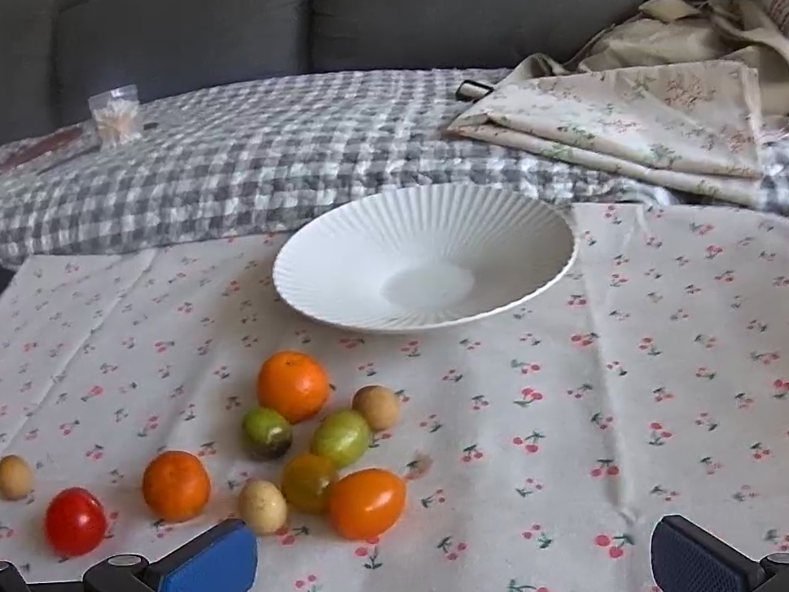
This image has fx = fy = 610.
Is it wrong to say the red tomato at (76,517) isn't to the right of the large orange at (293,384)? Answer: no
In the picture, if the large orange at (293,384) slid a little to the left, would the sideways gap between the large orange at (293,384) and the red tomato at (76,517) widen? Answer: no
